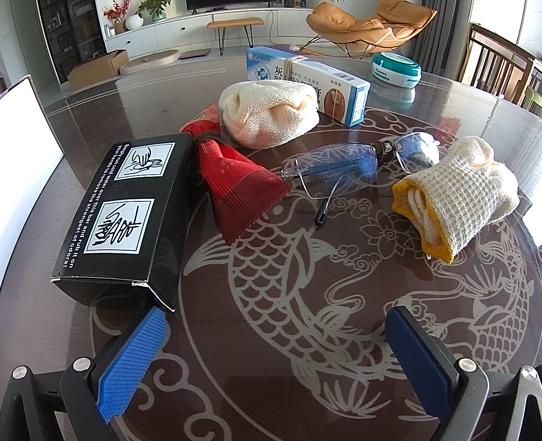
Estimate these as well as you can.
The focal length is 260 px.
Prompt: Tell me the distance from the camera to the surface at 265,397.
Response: approximately 9.4 cm

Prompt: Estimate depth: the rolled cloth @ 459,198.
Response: approximately 12.1 cm

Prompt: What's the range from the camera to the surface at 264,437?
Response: approximately 8.2 cm

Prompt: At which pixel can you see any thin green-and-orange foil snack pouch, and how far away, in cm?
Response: I can't tell, because I don't see any thin green-and-orange foil snack pouch.

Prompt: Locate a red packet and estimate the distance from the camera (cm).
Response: 238,190, 13.5 cm

